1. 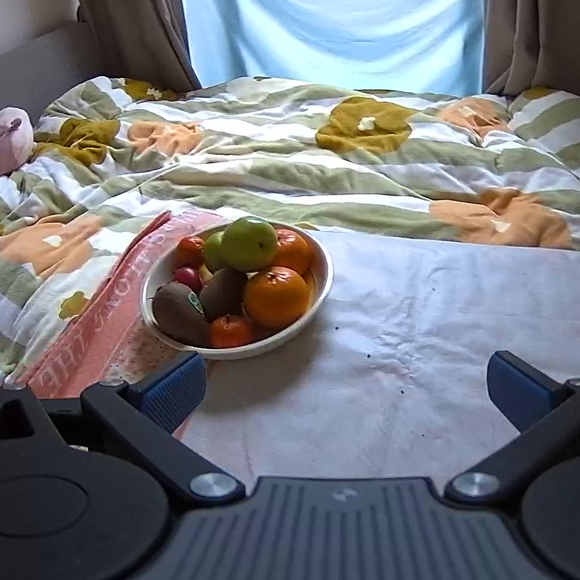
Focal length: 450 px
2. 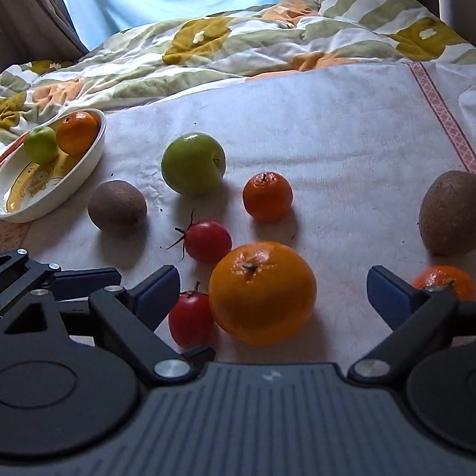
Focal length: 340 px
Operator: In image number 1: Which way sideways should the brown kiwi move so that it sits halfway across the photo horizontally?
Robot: right
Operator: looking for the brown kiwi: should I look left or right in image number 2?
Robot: right
